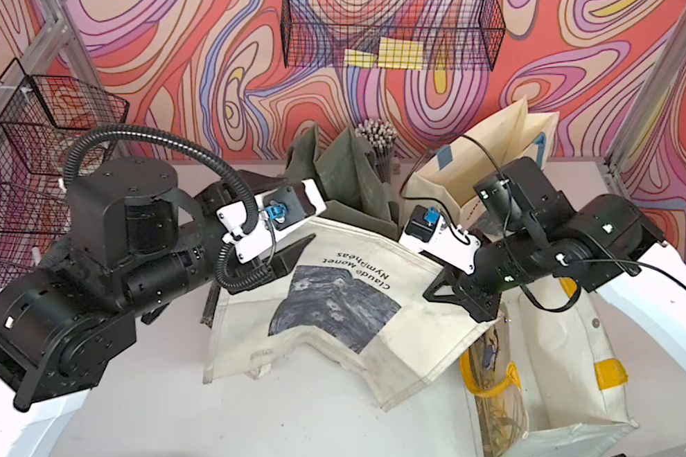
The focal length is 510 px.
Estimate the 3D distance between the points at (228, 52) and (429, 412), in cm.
79.9
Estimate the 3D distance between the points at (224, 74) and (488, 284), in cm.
77.0
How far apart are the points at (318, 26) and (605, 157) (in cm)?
77.9
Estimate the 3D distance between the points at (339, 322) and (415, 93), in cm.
58.7
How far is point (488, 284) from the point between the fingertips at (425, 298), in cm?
11.7
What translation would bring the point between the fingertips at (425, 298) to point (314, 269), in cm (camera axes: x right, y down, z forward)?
-14.7, -3.8, 0.1
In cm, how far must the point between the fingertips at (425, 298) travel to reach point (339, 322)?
16.5
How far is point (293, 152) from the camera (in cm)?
86.4
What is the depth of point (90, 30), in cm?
99.6
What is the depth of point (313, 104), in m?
1.152
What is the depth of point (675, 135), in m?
1.050
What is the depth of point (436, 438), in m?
0.829
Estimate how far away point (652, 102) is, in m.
1.108
